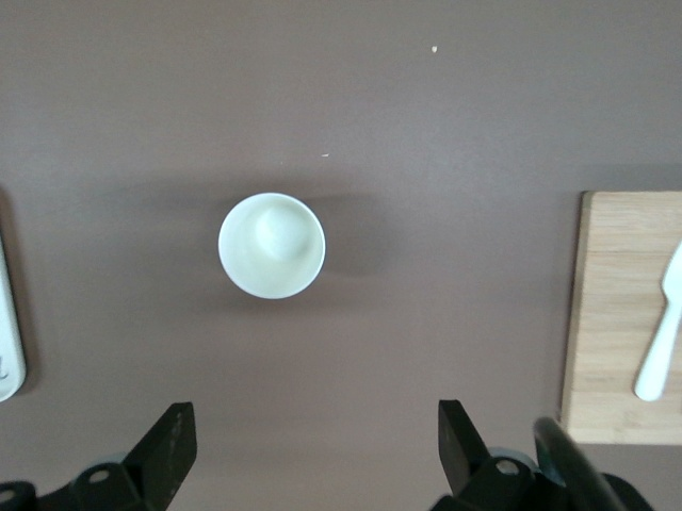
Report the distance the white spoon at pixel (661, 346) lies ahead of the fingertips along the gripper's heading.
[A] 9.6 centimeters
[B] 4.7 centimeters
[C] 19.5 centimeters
[C] 19.5 centimeters
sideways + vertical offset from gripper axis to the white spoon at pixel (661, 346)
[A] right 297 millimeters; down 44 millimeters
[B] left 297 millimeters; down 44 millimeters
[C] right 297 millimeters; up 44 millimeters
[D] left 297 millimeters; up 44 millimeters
[A] right 297 millimeters; down 44 millimeters
